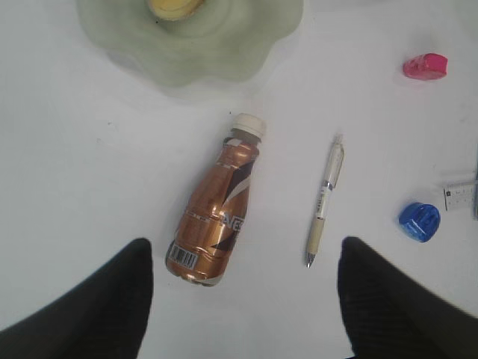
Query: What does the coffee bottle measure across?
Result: Close to 54 millimetres.
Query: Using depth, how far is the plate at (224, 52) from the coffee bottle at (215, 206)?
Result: Roughly 163 millimetres in a straight line.
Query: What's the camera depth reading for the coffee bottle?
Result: It's about 333 millimetres away.
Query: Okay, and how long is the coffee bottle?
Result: It's 163 millimetres long.
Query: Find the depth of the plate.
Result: Maybe 385 millimetres.
